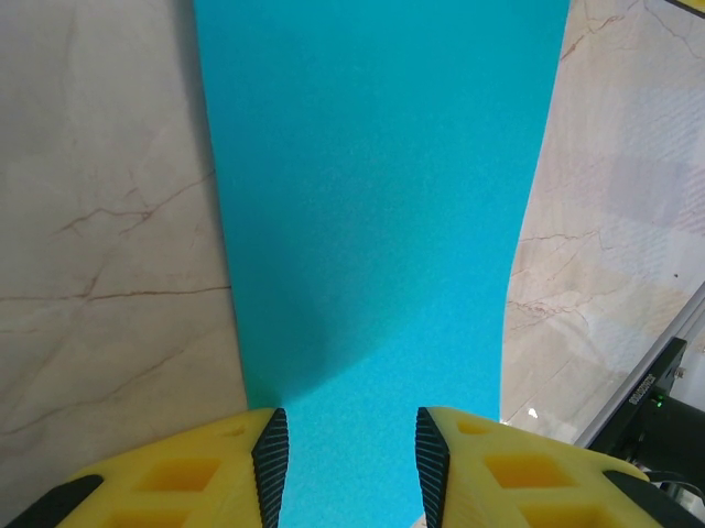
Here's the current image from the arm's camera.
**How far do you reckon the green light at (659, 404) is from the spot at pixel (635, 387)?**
About 2.0 cm, straight-line.

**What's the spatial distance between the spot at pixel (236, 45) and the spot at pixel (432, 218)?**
Around 6.0 cm.

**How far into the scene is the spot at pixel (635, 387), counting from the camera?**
Looks like 36.0 cm.

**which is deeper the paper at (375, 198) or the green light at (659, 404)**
The green light is the farther one.

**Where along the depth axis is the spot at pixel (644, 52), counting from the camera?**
Roughly 15.9 cm.

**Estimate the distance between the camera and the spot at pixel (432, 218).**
The spot at pixel (432, 218) sits about 10.6 cm away.

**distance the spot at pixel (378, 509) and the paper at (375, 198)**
It's about 10.1 cm.

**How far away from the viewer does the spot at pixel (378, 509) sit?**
13.5 cm.

